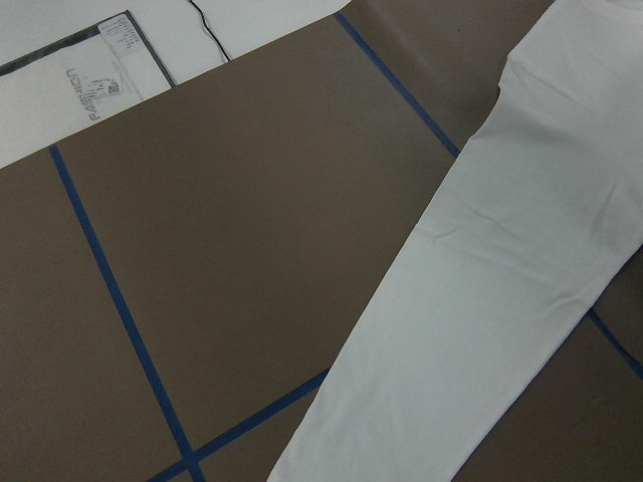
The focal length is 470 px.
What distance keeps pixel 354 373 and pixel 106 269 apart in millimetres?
279

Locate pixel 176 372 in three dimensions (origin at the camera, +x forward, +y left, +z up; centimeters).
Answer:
(45.0, 14.0, -12.4)

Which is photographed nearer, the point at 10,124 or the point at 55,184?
the point at 55,184

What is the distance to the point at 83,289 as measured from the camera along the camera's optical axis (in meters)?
0.48

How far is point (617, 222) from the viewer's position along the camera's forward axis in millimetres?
497

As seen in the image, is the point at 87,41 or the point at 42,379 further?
the point at 87,41

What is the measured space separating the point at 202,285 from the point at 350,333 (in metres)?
0.16

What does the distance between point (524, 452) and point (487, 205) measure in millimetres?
247

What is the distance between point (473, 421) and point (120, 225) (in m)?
0.41

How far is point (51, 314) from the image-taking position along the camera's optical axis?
47.6cm

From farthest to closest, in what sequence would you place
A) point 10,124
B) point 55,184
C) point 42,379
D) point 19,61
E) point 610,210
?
point 19,61, point 10,124, point 55,184, point 610,210, point 42,379

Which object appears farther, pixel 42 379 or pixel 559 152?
pixel 559 152

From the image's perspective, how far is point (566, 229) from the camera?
1.627ft

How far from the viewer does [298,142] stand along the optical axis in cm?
55.0

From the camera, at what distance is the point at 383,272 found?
0.48 m

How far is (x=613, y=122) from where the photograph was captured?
54.7 centimetres

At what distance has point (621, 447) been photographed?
41.3cm

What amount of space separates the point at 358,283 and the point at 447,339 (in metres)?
0.10

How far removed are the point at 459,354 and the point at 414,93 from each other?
317 mm

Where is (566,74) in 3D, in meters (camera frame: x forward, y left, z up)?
(0.576, -0.302, 0.209)

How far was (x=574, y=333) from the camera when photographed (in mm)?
454

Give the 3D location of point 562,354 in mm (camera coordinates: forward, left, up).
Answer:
(446, -229, -106)

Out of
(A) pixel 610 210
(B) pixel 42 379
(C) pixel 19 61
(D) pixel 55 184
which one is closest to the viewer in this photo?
(B) pixel 42 379
